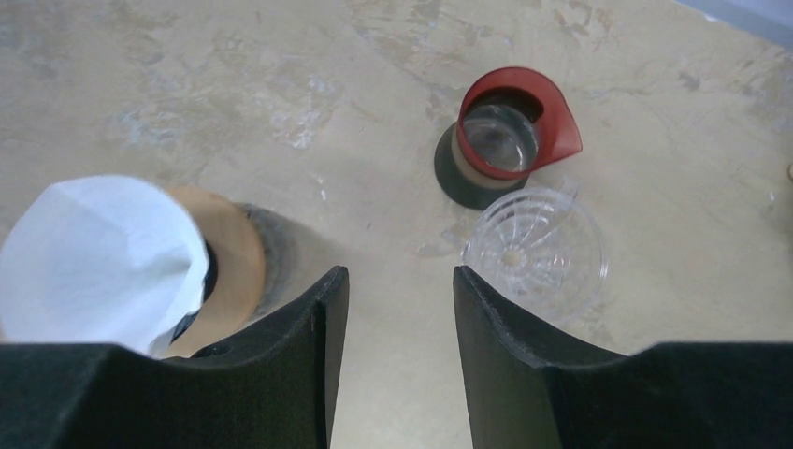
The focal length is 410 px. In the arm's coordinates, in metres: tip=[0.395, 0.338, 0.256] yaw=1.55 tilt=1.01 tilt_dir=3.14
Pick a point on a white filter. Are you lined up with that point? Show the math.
White filter: at (106, 261)
Going straight down, the gripper lands at: (410, 276)
Offset right in the picture: about -0.186 m
Offset up in the picture: about 0.008 m
Picture right, in the arm's axes = (cos(yaw), sin(yaw)) = (cos(1.55), sin(1.55)) = (0.021, 1.000)
Picture up, in the arm's axes = (-sin(yaw), cos(yaw)) = (-1.000, 0.021)
Move = offset right * picture right + offset up * picture up = -0.186 * (0.021, 1.000) + 0.008 * (-1.000, 0.021) = (-0.012, -0.186) m
Target = tip + move = (0.395, 0.338) + (-0.012, -0.186) = (0.383, 0.152) m
Distance to move = sqrt((-0.012)^2 + (-0.186)^2) = 0.186 m
Lined up (within 0.02 m)? 0.186 >= 0.02, so no
